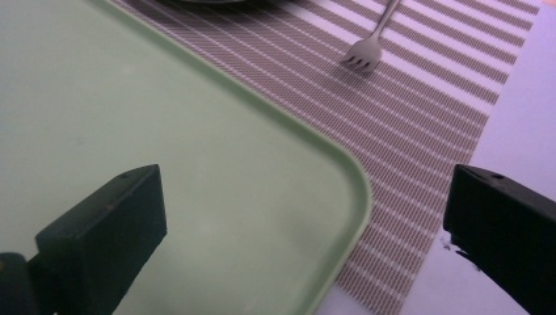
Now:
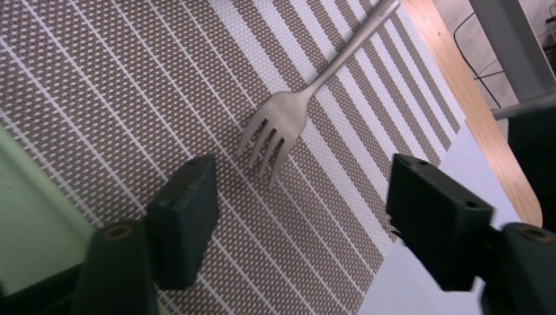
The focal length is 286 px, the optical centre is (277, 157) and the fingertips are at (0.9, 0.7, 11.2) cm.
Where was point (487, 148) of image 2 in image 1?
out of view
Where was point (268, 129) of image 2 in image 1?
[356, 59]
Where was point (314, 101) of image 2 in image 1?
[382, 39]
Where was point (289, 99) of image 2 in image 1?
[364, 43]
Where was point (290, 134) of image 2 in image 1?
[373, 58]
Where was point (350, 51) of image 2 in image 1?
[396, 2]
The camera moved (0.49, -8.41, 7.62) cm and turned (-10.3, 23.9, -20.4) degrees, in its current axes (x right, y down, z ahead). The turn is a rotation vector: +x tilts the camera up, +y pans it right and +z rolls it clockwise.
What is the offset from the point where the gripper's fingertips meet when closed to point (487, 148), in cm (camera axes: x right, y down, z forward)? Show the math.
In image 1: out of view, so can't triangulate
Depth ≈ 26.8 cm
Right of the camera ≈ 19.9 cm
Down from the camera ≈ -0.8 cm
Offset = (right, down, depth) - fingertips = (19.9, -0.8, 26.8) - (0.9, 0.7, 11.2) = (19.0, -1.5, 15.6) cm
Is that point where the fingertips would close? no
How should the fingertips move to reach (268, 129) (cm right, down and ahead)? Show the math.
In image 1: (356, 59)
Lens distortion: small
With the camera's turn undone = (356, 59) rotated by (10.3, -23.9, 20.4) degrees = (277, 19)
Parallax in y = 19 - 129 = -110 px
Pixels from centre = 19 - 157 = -138 px
Depth = (focal length × move down - pixels from centre × move ahead) / parallax = (286 × (-8.41) - (-138) × 7.62) / (-110) = (-2405.26 - (-1051.56)) / (-110) = -1353.7 / (-110) = 12.3 cm
Right of the camera = (x - centre x) × depth / focal length = (268 - 277) × 12.3 / 286 = -0.4 cm
Down from the camera = (y - centre y) × depth / focal length = (129 - 157) × 12.3 / 286 = -1.2 cm
Offset = (right, down, depth) - fingertips = (-0.4, -1.2, 12.3) - (0.9, 0.7, 11.2) = (-1.3, -1.9, 1.1) cm
Is that point where the fingertips would close? no
